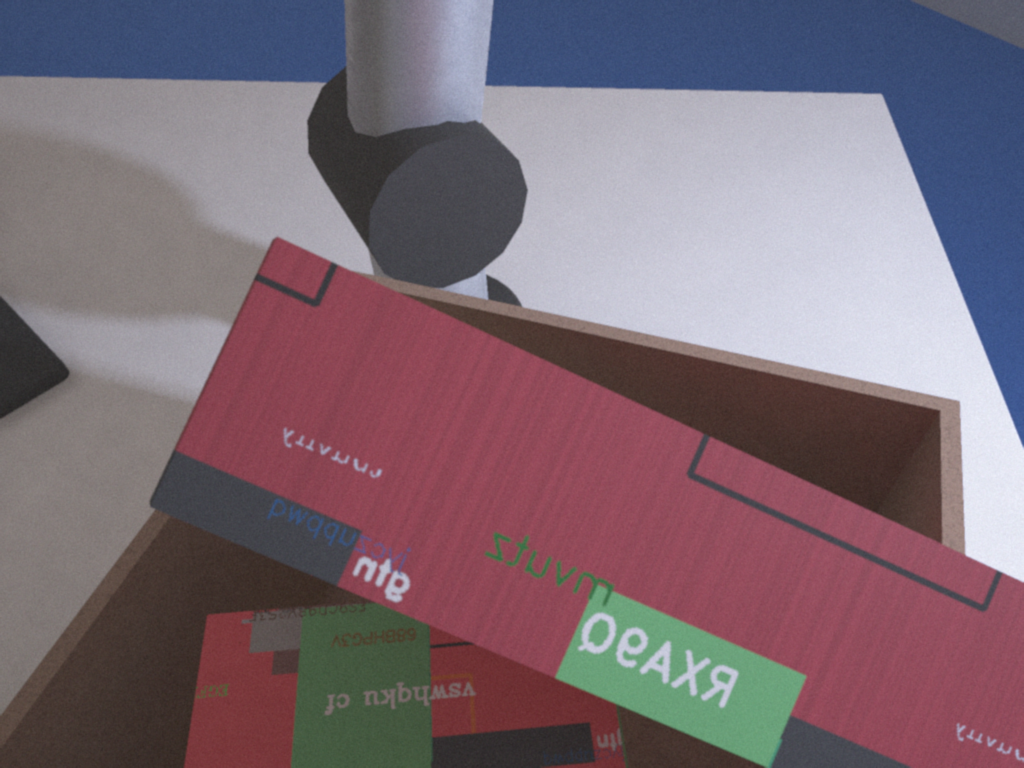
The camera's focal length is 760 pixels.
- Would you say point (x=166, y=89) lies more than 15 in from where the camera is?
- Yes
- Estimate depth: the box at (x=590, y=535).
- About 5.8 in
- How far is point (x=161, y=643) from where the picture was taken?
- About 12.4 in
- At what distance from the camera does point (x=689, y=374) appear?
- About 14.0 in
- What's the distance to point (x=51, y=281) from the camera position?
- About 26.0 in
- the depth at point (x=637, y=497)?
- About 5.8 in
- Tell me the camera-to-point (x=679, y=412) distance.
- About 14.8 in
